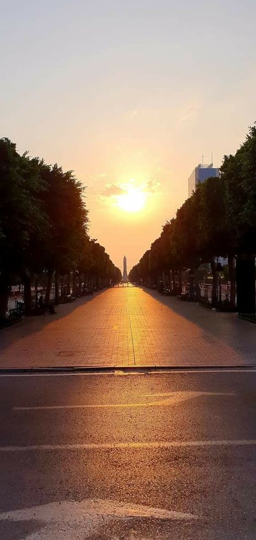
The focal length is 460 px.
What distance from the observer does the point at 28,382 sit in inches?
356

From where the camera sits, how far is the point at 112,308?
31.2m

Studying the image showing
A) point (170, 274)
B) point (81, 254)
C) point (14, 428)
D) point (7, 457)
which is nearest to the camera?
point (7, 457)

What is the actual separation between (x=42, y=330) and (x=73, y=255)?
9.08 m

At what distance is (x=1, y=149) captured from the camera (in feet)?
49.8

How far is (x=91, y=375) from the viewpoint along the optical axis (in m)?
9.70

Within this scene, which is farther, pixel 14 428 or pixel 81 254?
pixel 81 254

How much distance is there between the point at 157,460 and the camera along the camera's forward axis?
190 inches

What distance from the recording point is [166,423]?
241 inches

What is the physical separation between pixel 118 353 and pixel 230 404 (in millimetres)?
5337

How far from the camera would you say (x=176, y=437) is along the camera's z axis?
18.2 feet

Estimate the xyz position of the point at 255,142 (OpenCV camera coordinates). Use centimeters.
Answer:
(417, -418, 1515)

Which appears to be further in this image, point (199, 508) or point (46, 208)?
point (46, 208)

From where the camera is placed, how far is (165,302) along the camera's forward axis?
124 feet

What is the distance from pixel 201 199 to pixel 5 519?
24165 millimetres

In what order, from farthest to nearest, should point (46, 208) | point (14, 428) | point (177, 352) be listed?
point (46, 208) → point (177, 352) → point (14, 428)

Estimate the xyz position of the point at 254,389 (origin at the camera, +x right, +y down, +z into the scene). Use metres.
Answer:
(2.21, 2.09, 8.08)

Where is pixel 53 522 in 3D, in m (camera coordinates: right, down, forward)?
(-0.57, 1.95, 3.57)

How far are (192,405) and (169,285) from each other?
2021 inches

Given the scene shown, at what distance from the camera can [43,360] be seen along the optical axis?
11199 mm

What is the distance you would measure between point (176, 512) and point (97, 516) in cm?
63

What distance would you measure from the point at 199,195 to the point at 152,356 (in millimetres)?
19028
